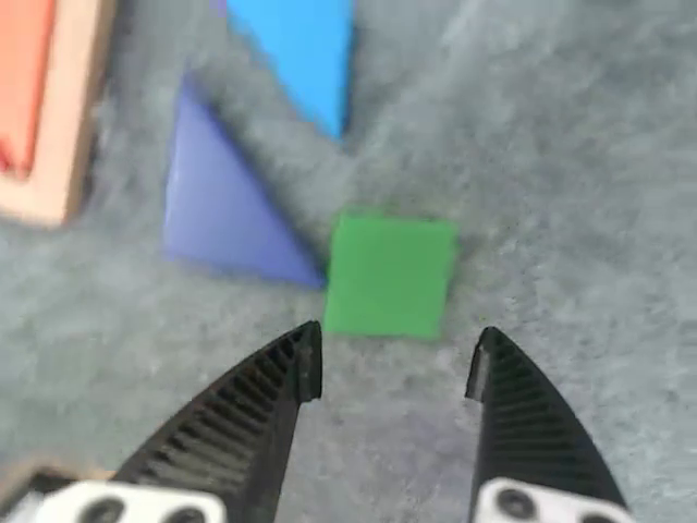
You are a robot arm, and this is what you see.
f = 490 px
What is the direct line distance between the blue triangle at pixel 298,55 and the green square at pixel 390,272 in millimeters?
63 mm.
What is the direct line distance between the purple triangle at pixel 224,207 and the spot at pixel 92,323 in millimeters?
58 mm.
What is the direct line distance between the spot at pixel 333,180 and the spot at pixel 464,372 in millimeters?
78 mm.
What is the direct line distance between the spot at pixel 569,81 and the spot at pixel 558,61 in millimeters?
7 mm.
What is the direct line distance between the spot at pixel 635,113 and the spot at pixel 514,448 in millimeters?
112 mm.
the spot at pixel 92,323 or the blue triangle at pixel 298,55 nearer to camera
The blue triangle at pixel 298,55.
